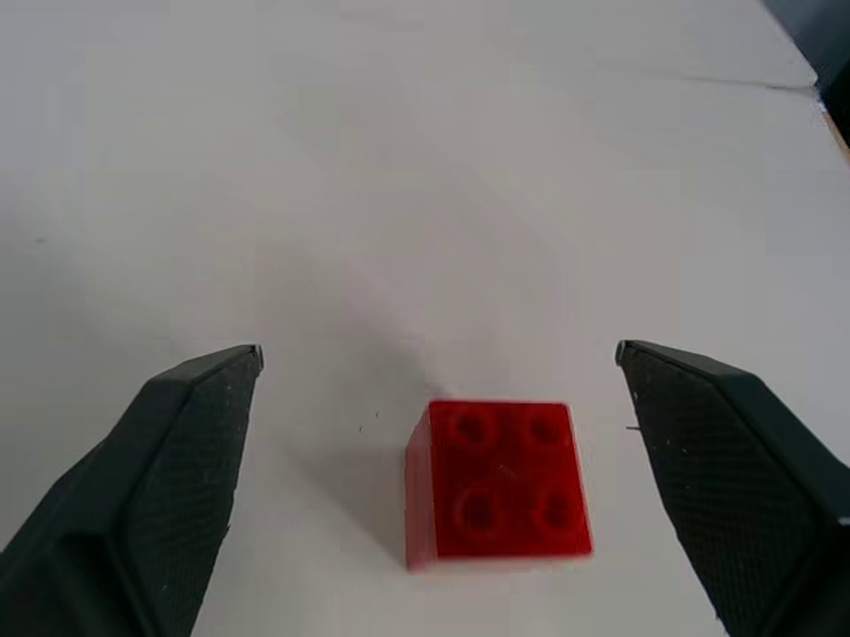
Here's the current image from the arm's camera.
[INFO] the red cube aperture needed (cm): 4
[INFO] the red cube depth value (cm): 10
